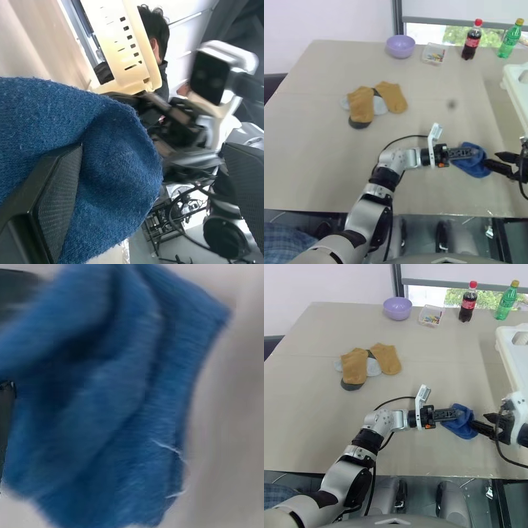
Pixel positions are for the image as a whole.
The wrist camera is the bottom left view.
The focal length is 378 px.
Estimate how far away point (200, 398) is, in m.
0.128
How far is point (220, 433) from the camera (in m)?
0.120
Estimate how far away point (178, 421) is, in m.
0.124
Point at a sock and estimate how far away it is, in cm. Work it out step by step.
Position in the image: (106, 401)
Endpoints: (24, 496), (176, 277)
Span in the image = sqrt((176 - 24)^2 + (496 - 277)^2) = 267 px
True span: about 8.6 cm
Distance from the camera = focal length * true span / span in the image = 378 * 8.6 / 267 = 12.2 cm
